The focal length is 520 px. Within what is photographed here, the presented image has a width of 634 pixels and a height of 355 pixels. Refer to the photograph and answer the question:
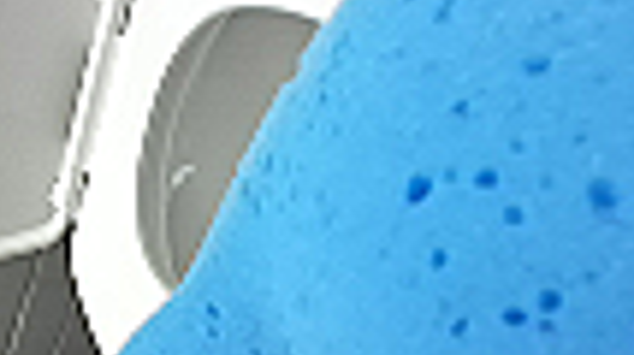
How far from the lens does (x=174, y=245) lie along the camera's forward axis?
1.553ft

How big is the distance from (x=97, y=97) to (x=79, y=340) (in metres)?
0.641

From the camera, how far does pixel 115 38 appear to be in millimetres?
455

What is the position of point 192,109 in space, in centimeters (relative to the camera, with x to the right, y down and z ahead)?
(-11.4, -6.2, 47.0)

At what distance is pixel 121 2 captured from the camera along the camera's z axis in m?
0.454

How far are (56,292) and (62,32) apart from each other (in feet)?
1.845

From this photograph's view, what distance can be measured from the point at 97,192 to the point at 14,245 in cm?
9.2

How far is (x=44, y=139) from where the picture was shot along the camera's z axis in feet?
1.502

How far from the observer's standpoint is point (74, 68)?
1.504 feet

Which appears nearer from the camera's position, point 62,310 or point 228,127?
point 228,127

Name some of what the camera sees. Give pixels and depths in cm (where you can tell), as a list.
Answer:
- sponge (554, 186)
- bowl (204, 139): 48.9 cm

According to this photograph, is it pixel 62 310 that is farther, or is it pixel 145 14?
pixel 62 310

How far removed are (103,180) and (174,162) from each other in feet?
0.213

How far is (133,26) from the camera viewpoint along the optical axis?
446mm

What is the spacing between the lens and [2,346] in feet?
2.719

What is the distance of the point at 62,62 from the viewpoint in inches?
17.84

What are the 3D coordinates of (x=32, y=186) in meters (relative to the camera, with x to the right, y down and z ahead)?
(-0.260, 0.008, 0.460)
